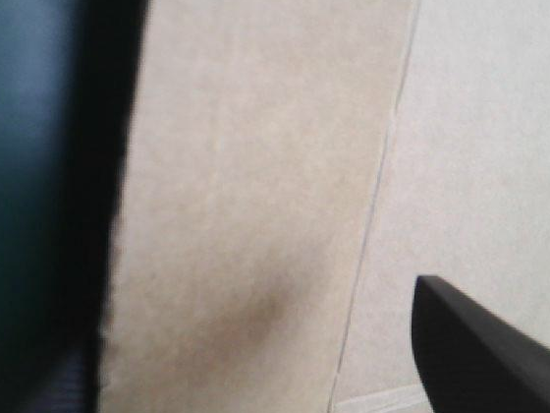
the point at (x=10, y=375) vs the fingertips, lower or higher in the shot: lower
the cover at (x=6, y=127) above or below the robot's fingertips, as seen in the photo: above
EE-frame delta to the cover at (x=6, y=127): left 53 millimetres, then up 49 millimetres, then back 6 millimetres
